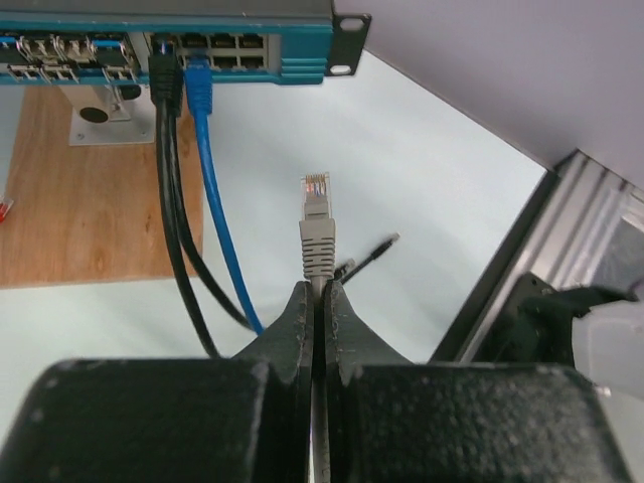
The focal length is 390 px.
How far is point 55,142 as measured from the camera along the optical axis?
47.1 cm

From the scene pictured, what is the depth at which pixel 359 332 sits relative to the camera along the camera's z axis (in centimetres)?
9.4

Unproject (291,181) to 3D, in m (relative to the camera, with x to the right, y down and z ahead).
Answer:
(-0.043, -0.079, 0.497)

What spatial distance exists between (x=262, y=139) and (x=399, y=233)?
0.709 feet

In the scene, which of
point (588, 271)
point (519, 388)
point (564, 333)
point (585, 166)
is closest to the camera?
point (519, 388)

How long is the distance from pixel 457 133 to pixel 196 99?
440 millimetres

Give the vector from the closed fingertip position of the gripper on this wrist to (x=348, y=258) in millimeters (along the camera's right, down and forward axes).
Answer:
(29, -1, 322)

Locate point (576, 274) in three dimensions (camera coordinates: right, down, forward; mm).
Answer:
(316, 37, 491)

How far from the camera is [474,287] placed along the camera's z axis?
1.567ft

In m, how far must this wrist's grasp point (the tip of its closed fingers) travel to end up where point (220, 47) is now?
0.139

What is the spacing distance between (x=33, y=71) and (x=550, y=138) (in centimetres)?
61.5

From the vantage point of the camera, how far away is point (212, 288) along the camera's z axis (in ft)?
0.719

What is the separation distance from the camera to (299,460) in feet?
0.229

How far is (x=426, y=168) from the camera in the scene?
52.3 centimetres

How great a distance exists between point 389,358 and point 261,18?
0.176 m

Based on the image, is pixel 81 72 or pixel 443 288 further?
pixel 443 288

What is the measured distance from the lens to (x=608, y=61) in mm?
460

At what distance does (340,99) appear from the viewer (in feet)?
1.799

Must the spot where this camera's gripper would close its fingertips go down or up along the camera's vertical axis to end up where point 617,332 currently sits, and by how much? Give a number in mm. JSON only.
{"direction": "down", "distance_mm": 47}

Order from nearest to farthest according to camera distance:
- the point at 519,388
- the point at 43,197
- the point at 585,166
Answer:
1. the point at 519,388
2. the point at 43,197
3. the point at 585,166

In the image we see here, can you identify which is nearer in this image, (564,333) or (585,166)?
(564,333)

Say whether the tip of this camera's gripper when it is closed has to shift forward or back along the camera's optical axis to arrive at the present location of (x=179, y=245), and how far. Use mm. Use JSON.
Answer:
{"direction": "forward", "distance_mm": 41}

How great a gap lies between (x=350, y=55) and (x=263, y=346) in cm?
18.7

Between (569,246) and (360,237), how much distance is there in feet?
0.895

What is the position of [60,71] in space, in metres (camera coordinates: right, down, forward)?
(-0.130, -0.085, 0.191)

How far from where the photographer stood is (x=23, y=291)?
42.0 cm

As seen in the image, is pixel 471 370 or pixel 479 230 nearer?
pixel 471 370
